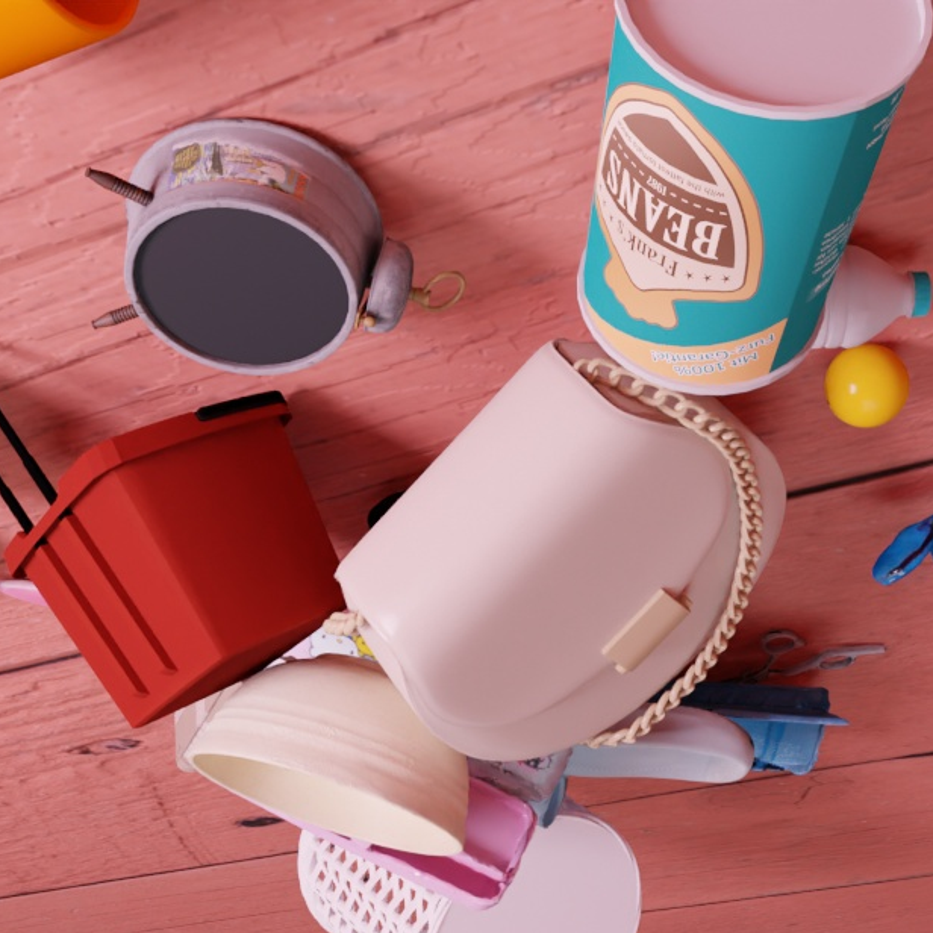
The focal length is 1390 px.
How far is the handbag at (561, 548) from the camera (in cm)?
68.7
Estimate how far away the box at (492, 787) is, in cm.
81.9
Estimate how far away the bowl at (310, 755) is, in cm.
73.8
